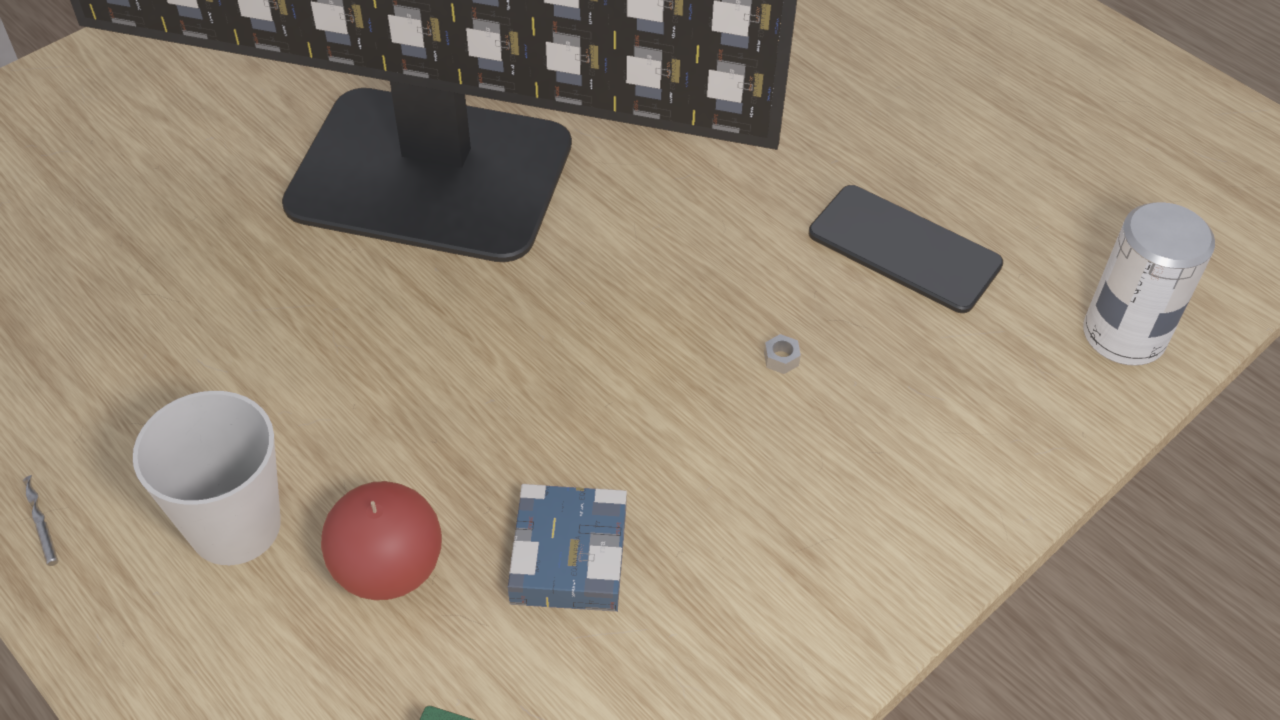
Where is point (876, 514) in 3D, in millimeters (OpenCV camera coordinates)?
(171, 112, 1031)

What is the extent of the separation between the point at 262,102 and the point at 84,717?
59.3cm

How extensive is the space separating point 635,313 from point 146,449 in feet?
1.287

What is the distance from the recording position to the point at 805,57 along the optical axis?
134.3cm

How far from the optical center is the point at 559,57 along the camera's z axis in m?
1.094

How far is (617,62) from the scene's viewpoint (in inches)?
42.68

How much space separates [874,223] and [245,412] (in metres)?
0.541

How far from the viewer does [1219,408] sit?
212.2cm

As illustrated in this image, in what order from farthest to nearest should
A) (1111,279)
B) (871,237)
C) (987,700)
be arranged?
(987,700)
(871,237)
(1111,279)

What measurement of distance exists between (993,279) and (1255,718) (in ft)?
3.180

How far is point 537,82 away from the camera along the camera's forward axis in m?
1.119

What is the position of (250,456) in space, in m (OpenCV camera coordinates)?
(-0.274, 0.068, 1.002)

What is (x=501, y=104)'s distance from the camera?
1296mm

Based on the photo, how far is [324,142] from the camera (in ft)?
4.092

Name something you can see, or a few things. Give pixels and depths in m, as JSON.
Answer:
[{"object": "box", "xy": [568, 548], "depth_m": 0.979}]

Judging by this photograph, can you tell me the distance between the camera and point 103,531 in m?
1.012

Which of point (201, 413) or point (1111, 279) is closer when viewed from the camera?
point (201, 413)
